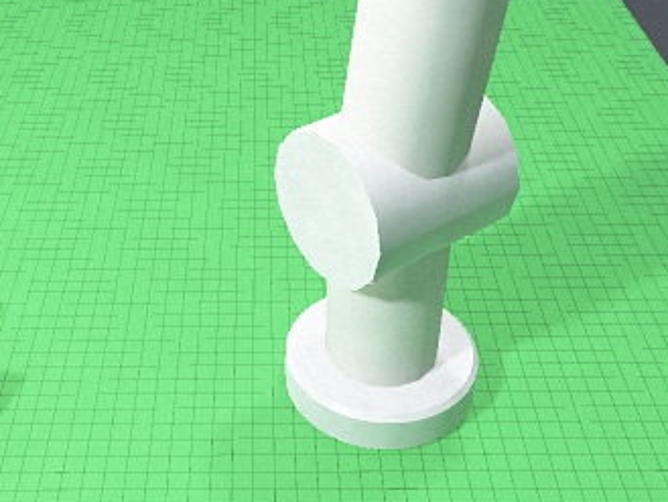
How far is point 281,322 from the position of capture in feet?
2.707

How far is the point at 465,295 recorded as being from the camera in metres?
0.860

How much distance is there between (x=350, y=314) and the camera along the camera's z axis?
0.693m

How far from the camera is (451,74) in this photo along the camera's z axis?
0.558 metres

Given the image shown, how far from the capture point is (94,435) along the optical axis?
28.44 inches

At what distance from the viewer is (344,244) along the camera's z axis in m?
0.631

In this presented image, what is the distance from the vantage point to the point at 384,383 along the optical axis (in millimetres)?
723

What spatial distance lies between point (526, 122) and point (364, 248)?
521mm

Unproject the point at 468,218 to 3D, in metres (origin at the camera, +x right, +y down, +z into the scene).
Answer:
(0.084, -0.021, 0.643)

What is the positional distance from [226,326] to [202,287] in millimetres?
53

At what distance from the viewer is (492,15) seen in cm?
54.2

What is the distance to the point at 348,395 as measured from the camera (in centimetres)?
71.7

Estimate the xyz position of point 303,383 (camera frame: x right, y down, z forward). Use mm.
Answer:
(-22, 94, 727)

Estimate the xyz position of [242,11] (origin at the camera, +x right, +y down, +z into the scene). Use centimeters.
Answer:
(-11.7, -30.9, 128.4)
